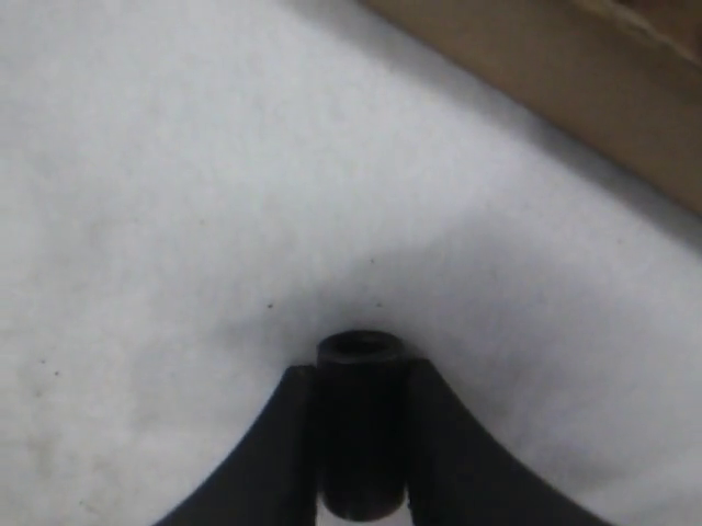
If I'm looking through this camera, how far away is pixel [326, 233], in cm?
11.4 centimeters
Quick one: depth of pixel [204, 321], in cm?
11.7 centimeters
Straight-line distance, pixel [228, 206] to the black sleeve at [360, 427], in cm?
5.1 centimeters
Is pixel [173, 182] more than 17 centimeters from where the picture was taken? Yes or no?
no
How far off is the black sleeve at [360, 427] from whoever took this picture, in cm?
10.1 centimeters
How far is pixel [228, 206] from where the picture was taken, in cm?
11.2 centimeters
